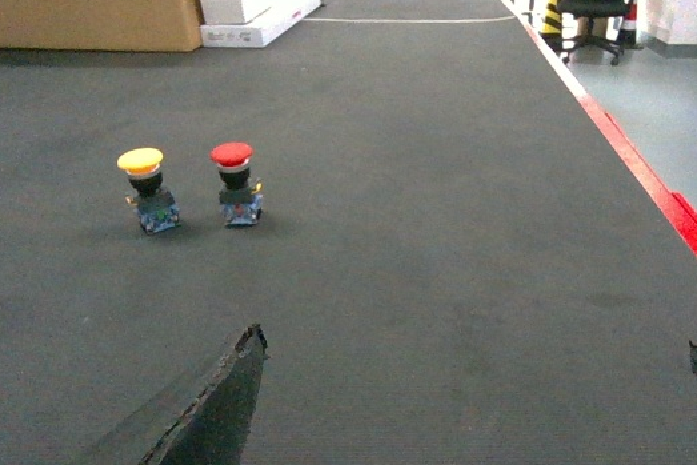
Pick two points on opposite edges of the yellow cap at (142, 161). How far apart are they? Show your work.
Actual span ≈ 3.8 cm
Opposite edges: (117, 161), (160, 161)
Span in the image = 160 − 117 = 43 px
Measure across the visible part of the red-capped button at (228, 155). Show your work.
Actual span ≈ 3.8 cm
Opposite edges: (211, 155), (251, 155)
Span in the image = 251 − 211 = 40 px
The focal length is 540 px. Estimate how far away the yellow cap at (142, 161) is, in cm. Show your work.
Distance from the camera = focal length × actual span / span in the image = 540 × 3.8 / 43 = 47.7 cm
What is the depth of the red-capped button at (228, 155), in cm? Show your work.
Distance from the camera = focal length × actual span / span in the image = 540 × 3.8 / 40 = 51.3 cm
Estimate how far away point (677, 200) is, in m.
0.602
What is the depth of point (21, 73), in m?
1.008
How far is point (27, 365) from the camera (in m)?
0.380
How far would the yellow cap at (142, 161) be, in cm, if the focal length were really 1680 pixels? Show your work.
Distance from the camera = focal length × actual span / span in the image = 1680 × 3.8 / 43 = 148.5 cm
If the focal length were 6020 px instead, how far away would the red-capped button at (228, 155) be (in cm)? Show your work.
Distance from the camera = focal length × actual span / span in the image = 6020 × 3.8 / 40 = 571.9 cm
